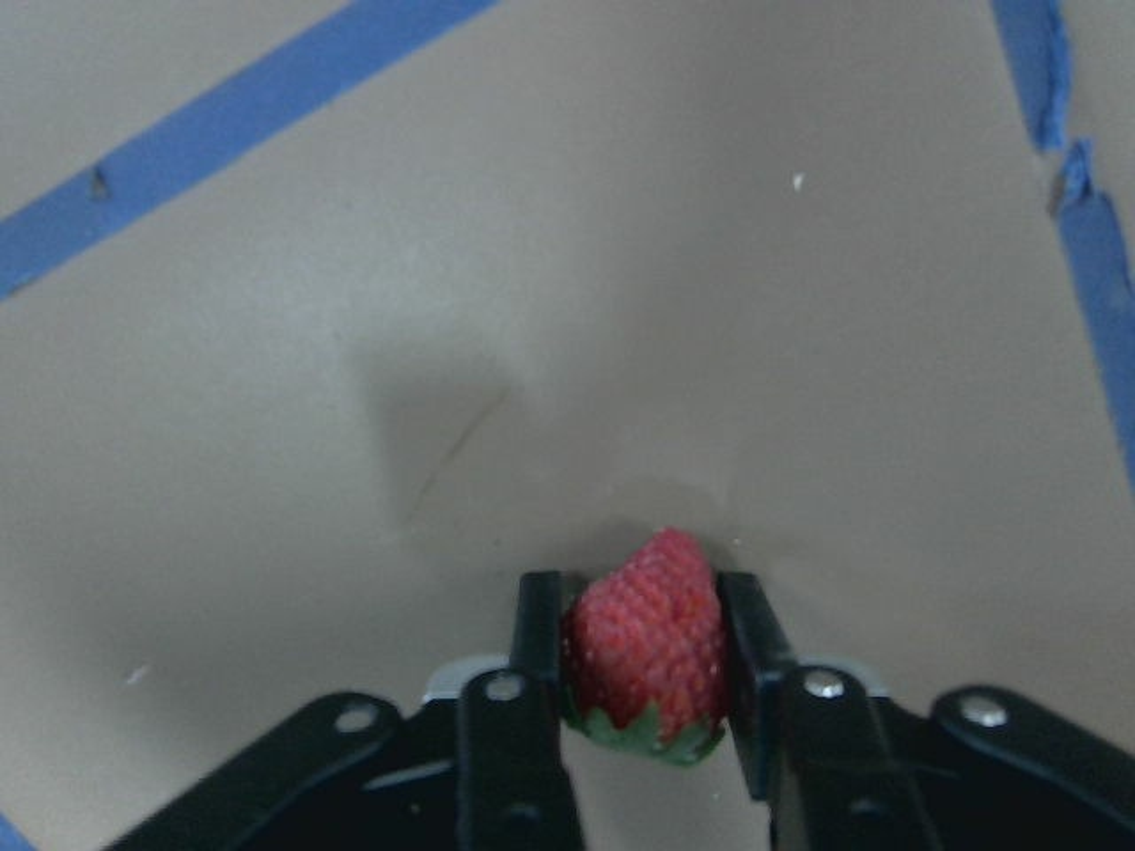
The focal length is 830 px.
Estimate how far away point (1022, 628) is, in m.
0.164
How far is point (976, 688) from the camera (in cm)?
11.0
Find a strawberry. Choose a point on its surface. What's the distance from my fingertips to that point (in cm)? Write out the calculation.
Where the fingertips would meet: at (641, 623), depth ≈ 15.9 cm
Strawberry: at (644, 633), depth ≈ 13.3 cm
Forward = object depth - fingertip depth = 13.3 - 15.9 = -2.6 cm
Right of the fingertips ≈ -0.1 cm
Down from the fingertips ≈ -0.5 cm
Straight-line distance = √(forward² + right² + down²) = √((-2.6)² + (-0.1)² + (-0.5)²) = 2.6 cm
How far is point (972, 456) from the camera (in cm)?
15.0
